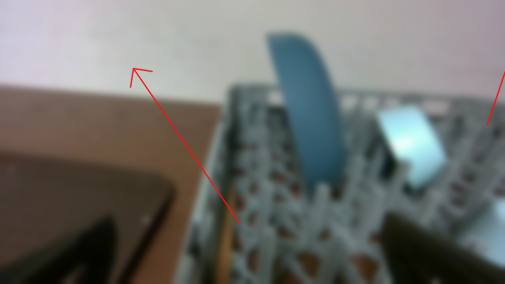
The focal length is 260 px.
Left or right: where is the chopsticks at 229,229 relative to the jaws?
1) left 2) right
1
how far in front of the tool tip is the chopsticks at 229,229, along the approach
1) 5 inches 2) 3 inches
1
